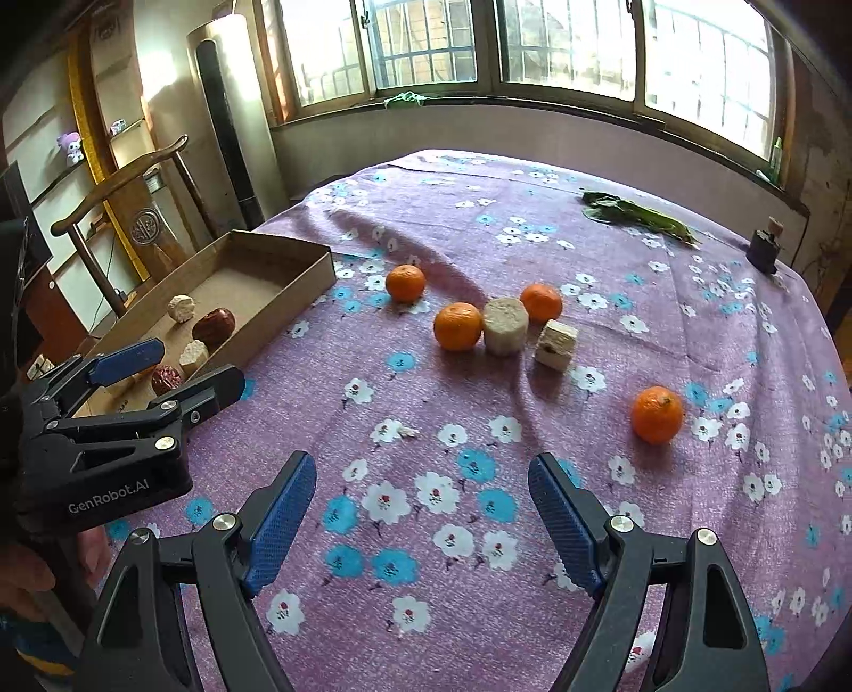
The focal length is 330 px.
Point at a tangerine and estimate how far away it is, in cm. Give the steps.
Pixel: (457, 328)
Opposite edges: (433, 326), (482, 326)
Size in pixels = 482 - 433 = 49 px
Physical size ~ 3.4 cm
Depth = focal length * physical size / size in pixels = 330 * 3.4 / 49 = 22.9 cm
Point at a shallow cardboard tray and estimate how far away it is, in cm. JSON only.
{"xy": [264, 277], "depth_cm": 33.7}
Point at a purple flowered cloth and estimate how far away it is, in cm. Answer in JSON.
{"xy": [421, 575], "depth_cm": 14.2}
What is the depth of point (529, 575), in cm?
13.5
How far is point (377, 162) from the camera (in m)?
1.419
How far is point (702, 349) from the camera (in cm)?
21.2
